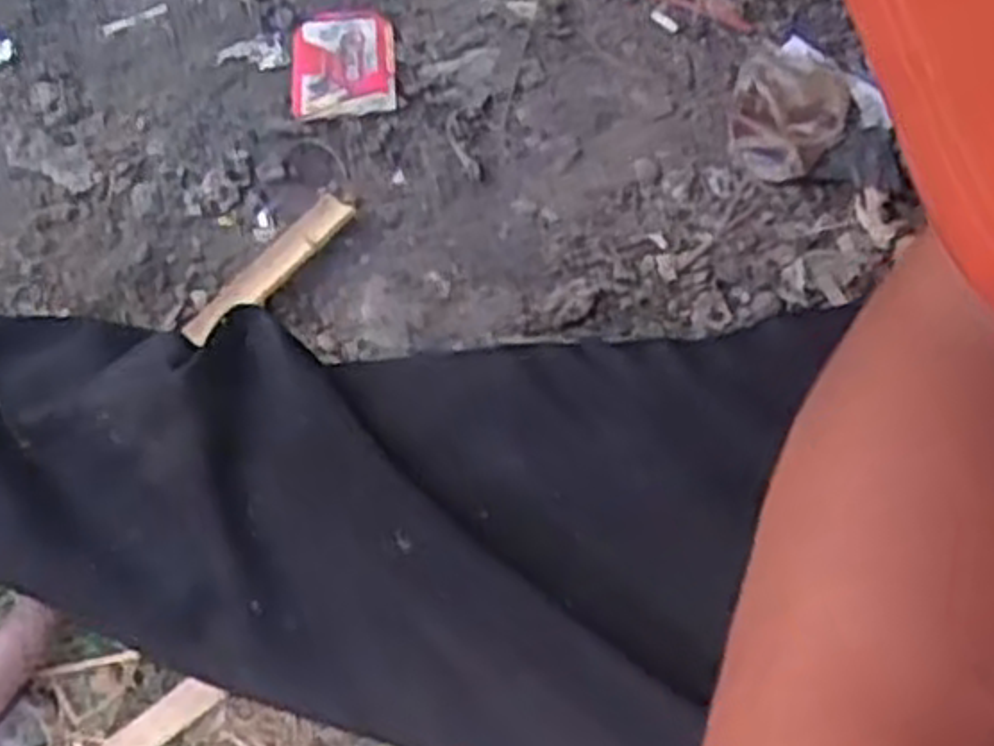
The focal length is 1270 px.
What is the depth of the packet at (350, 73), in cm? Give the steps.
Edges: (342, 11), (342, 117)
Actual span ≈ 7.9 cm
Apparent span = 117 − 11 = 106 px
Distance from the camera = focal length × actual span ÷ apparent span = 1270 × 7.9 ÷ 106 = 94.7 cm
